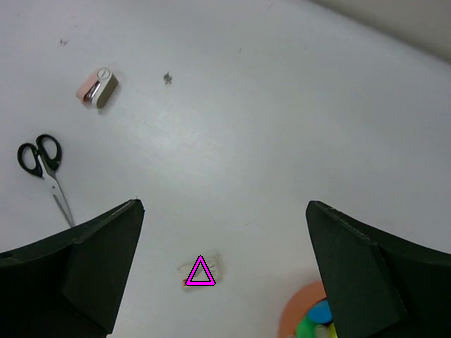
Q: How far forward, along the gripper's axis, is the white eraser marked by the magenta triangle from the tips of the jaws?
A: Close to 6.1cm.
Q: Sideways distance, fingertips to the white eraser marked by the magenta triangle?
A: Looks like 3.1cm to the left.
